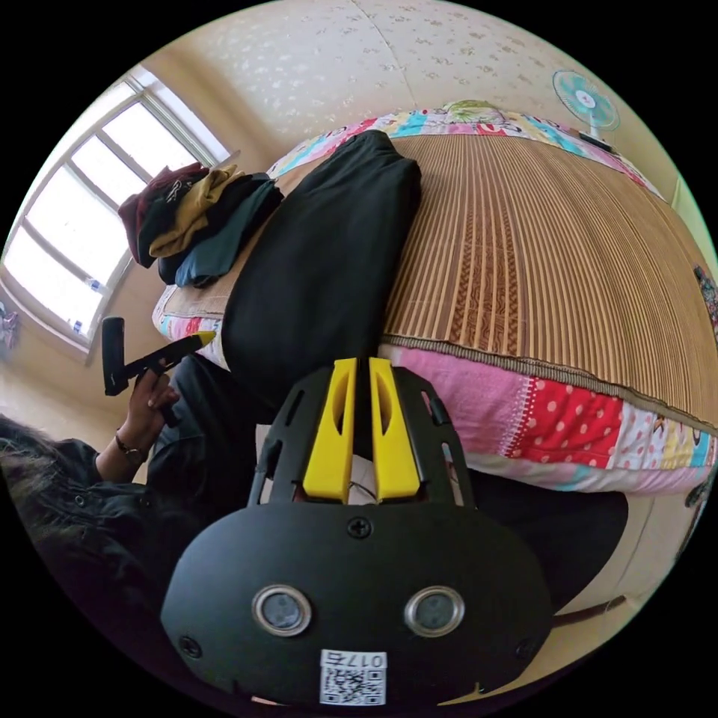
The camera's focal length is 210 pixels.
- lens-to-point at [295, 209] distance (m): 0.39
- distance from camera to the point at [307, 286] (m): 0.26
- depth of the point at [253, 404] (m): 0.47
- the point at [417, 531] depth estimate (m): 0.04
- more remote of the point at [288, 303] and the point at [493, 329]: point at [288, 303]
